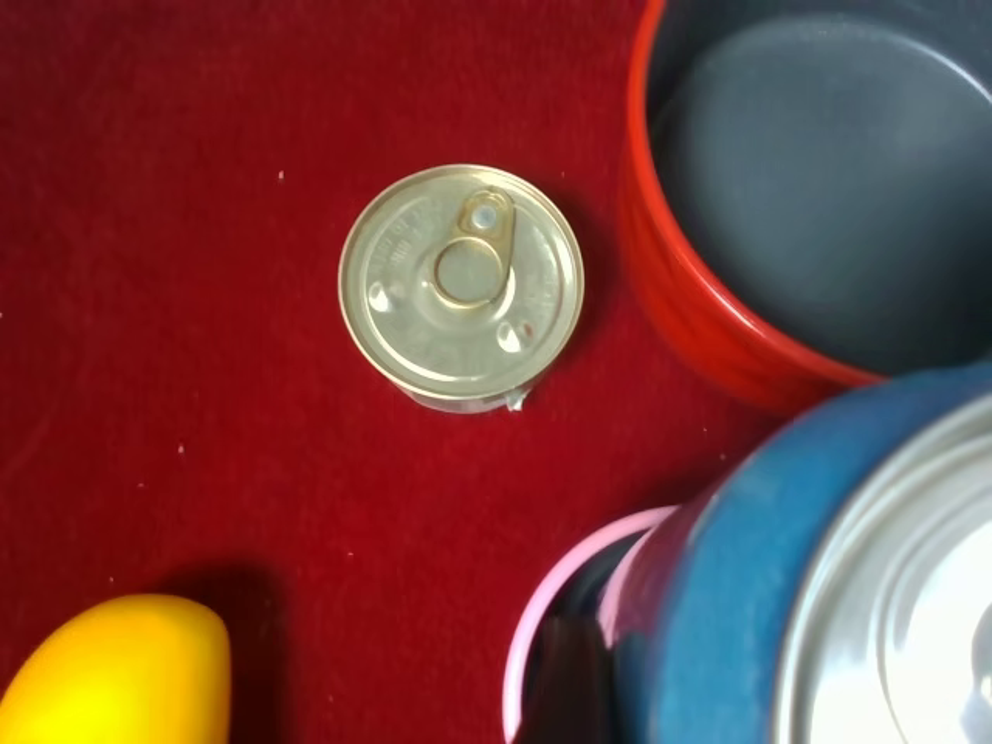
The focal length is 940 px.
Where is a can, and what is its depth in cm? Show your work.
Location: (462, 282)
Edges: (362, 212), (558, 353)
Apparent span = √((558 − 362)² + (353 − 212)²) = 241 px
Physical span ≈ 6.7 cm
Distance from the camera = focal length × physical span ÷ apparent span = 940 × 6.7 ÷ 241 = 26.1 cm
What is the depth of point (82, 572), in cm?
27.1
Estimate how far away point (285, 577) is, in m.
0.270
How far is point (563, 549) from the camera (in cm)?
27.1
